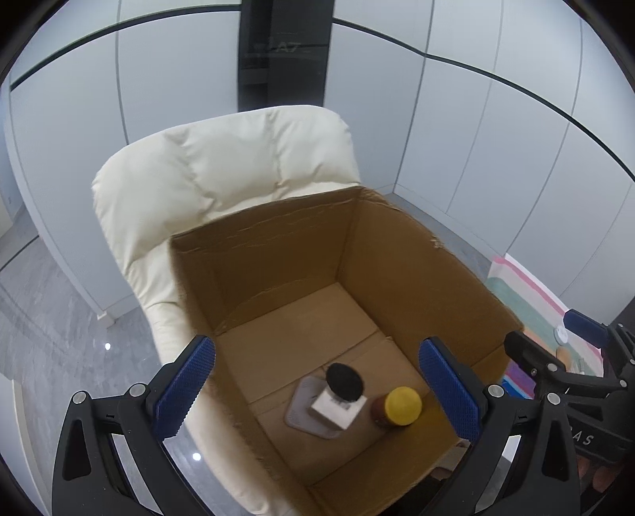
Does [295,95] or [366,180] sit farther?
[366,180]

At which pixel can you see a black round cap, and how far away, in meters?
(345, 380), 0.278 meters

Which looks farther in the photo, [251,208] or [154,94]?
[154,94]

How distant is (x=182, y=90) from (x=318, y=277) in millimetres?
677

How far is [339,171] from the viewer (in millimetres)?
474

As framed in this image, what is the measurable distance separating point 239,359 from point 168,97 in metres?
0.730

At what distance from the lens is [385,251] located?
35.2cm

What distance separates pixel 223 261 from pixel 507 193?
1.429m

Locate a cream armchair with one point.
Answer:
(222, 166)

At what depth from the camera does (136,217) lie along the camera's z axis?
10.89 inches

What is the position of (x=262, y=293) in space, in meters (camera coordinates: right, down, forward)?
(-0.088, 0.041, 0.394)

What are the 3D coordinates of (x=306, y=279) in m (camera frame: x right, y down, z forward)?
(-0.016, 0.019, 0.438)

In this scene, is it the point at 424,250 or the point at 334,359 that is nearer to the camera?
the point at 424,250

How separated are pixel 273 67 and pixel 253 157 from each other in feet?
1.750

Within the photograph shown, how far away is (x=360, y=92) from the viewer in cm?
90.7

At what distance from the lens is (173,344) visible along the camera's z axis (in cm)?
26.5

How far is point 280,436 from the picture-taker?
11.15 inches

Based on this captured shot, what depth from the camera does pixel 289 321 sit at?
42.1 cm

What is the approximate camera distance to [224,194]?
39.5 centimetres
